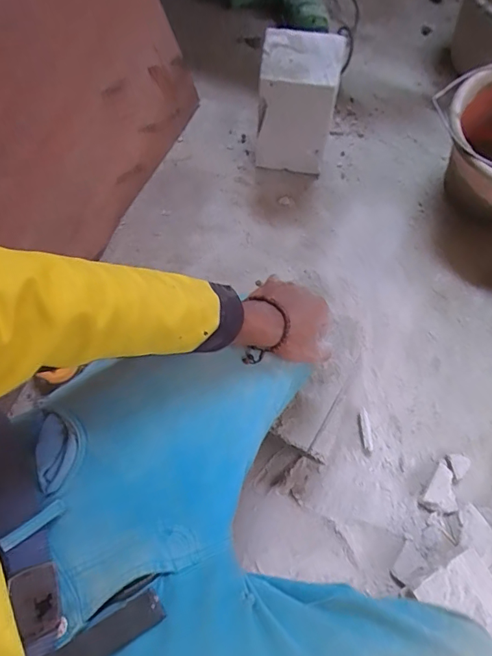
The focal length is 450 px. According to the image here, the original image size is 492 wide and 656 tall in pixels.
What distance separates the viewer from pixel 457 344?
2.432 feet

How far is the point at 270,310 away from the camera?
46.1 centimetres

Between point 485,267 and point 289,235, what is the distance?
343 millimetres

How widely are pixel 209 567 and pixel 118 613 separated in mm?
78

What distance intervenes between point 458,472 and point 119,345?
1.806 feet

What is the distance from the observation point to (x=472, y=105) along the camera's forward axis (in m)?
0.746

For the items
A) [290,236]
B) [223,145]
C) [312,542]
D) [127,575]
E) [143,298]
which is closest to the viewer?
[143,298]

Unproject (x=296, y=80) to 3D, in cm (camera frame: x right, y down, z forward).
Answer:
(7.5, -36.2, 66.0)

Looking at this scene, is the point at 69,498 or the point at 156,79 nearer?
the point at 69,498

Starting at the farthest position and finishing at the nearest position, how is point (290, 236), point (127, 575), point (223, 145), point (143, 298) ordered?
point (223, 145) > point (290, 236) > point (127, 575) > point (143, 298)

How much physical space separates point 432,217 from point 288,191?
0.864 ft

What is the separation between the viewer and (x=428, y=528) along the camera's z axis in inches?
25.23

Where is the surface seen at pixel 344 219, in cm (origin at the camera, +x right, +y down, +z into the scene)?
(17.6, -19.4, 80.8)

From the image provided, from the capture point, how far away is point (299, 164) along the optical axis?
2.714 feet

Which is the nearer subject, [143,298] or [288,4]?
[143,298]

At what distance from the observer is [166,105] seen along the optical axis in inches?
34.96

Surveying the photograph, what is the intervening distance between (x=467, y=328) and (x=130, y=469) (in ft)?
1.955

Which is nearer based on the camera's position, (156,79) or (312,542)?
(312,542)

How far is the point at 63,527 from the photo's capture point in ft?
1.261

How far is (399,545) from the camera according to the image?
2.076 ft

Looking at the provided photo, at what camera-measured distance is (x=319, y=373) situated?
0.622 metres

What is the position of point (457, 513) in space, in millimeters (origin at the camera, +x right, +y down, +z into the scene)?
(302, 264, 641)

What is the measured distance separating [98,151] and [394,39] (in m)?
0.722
